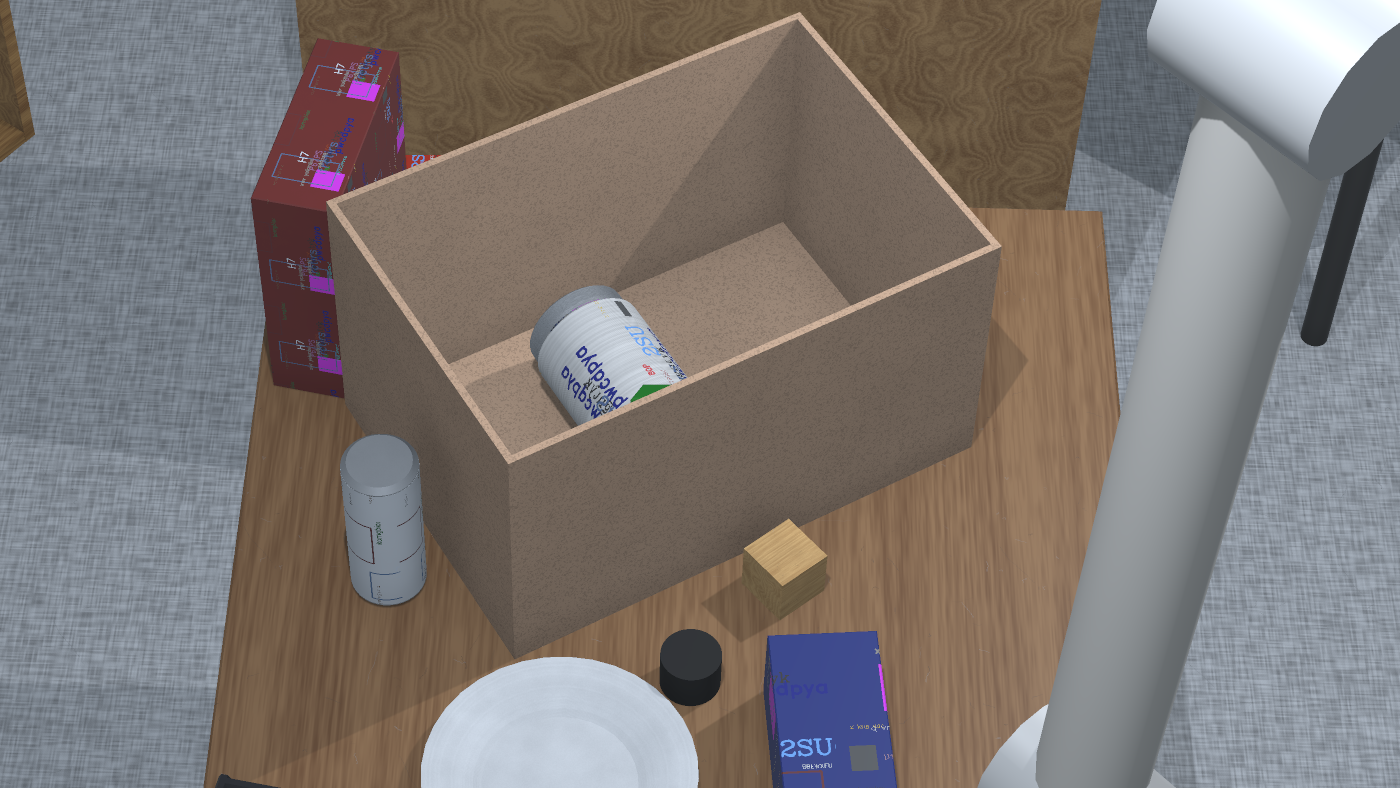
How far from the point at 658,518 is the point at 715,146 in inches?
12.72

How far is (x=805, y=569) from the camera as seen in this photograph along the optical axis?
2.176m

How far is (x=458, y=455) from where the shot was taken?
209.5 centimetres

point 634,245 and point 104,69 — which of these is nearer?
point 634,245

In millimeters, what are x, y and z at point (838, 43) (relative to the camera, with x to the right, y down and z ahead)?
(115, -291, 2608)

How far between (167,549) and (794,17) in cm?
105.0

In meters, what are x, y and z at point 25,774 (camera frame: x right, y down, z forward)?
(-0.615, 0.347, 2.867)

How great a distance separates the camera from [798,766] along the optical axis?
6.705ft

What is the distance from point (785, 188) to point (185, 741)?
0.872m

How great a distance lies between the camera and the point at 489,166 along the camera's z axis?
2.197 m

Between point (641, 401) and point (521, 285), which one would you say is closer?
point (641, 401)

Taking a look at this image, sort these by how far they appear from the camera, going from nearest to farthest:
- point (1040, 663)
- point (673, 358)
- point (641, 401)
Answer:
point (641, 401), point (1040, 663), point (673, 358)

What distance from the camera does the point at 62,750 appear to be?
113.54 inches

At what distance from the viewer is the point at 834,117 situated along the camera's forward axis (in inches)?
89.52

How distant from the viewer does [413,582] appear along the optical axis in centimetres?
218.5

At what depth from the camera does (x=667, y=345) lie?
2350 mm

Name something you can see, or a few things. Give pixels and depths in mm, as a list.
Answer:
- block (784, 569): 2175 mm
- cap (690, 667): 2133 mm

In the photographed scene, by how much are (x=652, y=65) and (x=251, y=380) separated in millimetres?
725
